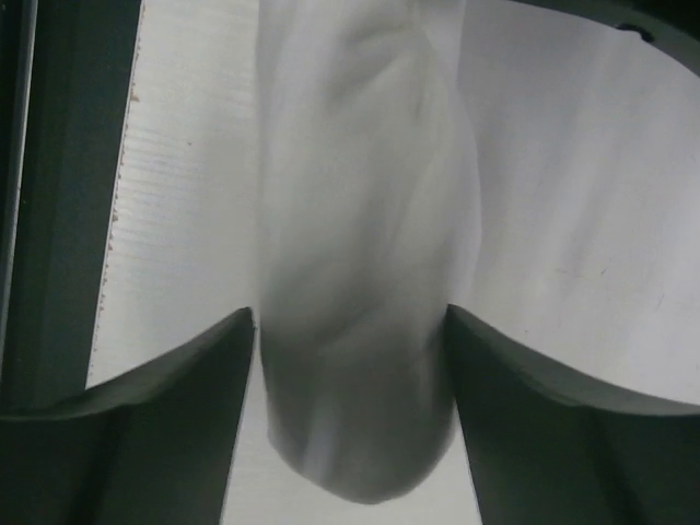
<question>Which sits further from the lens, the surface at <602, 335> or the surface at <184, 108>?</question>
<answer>the surface at <602, 335></answer>
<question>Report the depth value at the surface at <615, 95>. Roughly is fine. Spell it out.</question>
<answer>eighteen centimetres</answer>
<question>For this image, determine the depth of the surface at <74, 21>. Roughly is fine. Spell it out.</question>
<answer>fourteen centimetres</answer>
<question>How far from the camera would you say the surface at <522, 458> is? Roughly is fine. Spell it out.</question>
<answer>eight centimetres</answer>
